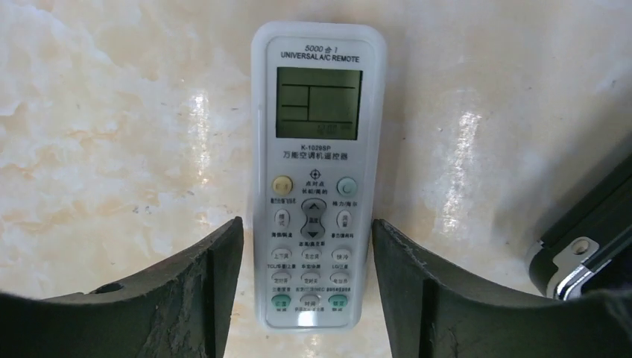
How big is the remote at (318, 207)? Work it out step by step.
True size ≈ 12.9 cm
Edges: (318, 23), (318, 332)
Size in pixels = 332 − 23 = 309 px
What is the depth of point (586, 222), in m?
0.12
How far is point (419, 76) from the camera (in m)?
0.13
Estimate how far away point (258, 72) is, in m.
0.12
